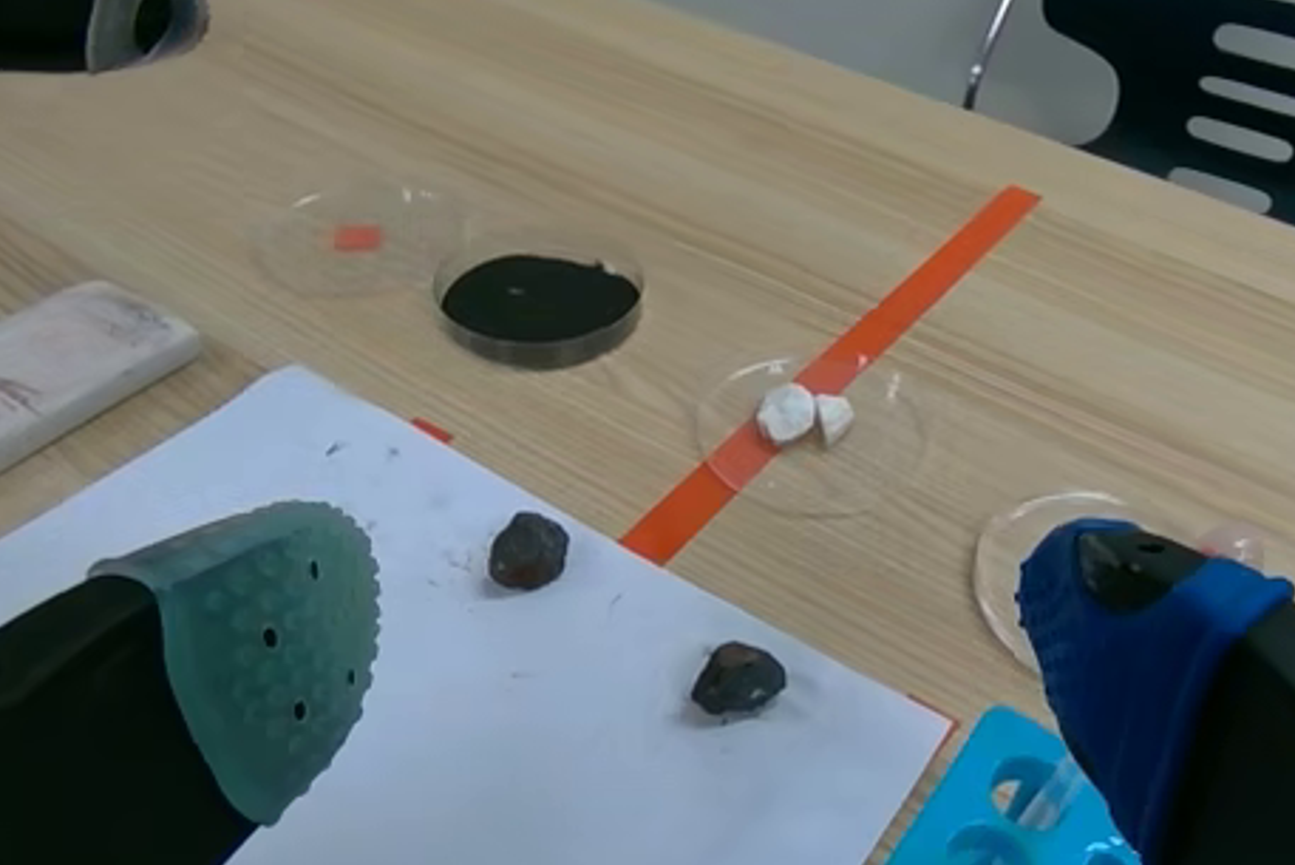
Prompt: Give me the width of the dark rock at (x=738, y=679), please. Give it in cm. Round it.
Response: ~2 centimetres

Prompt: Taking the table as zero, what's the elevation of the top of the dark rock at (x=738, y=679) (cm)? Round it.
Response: ~2 centimetres

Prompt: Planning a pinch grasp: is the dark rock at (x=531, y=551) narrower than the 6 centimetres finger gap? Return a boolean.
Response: true

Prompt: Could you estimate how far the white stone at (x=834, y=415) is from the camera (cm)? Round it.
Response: ~44 centimetres

